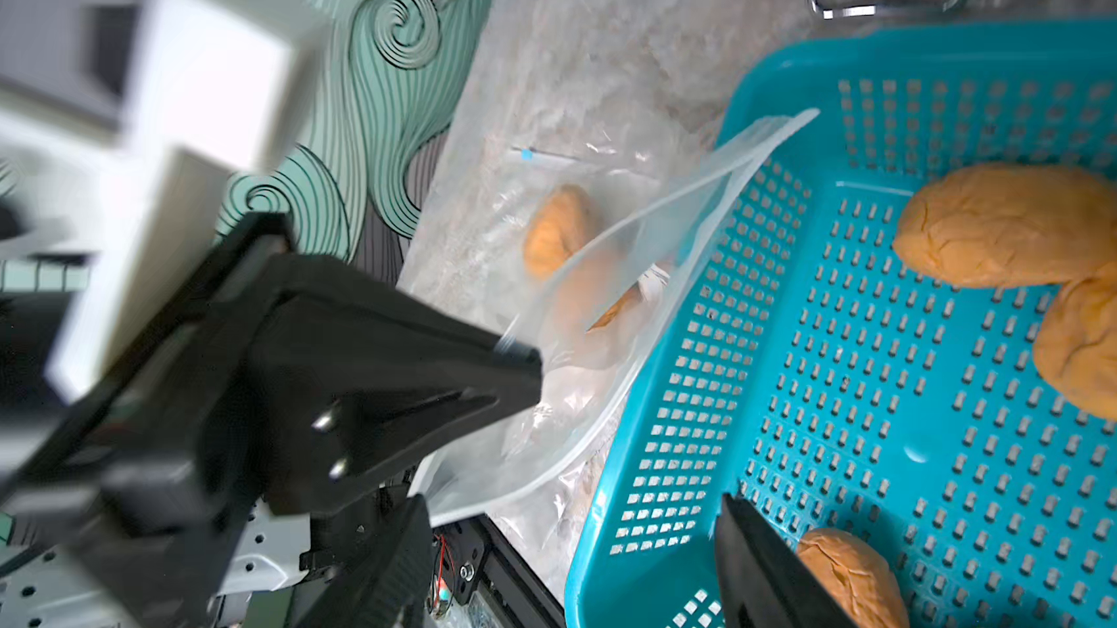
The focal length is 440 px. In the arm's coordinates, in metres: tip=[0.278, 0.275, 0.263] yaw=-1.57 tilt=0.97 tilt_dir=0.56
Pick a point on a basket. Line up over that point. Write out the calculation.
Basket: at (841, 392)
Where the gripper would land: (819, 461)
Error right in the image ≈ 0.019 m
Error up in the image ≈ 0.040 m
Image right, in the arm's axes = (cos(yaw), sin(yaw)) = (cos(-1.57), sin(-1.57)) = (0.001, -1.000)
Image up, in the arm's axes = (-sin(yaw), cos(yaw)) = (1.000, 0.001)
Move = error right × image right + error up × image up = 0.019 × (0.001, -1.000) + 0.040 × (1.000, 0.001) = (0.040, -0.019) m
Target = tip + move = (0.278, 0.275) + (0.040, -0.019) = (0.318, 0.256) m
Distance to move = √(0.040² + (-0.019)²) = 0.044 m
Lined up before moving (within 0.02 m)? 0.044 ≥ 0.02, so no
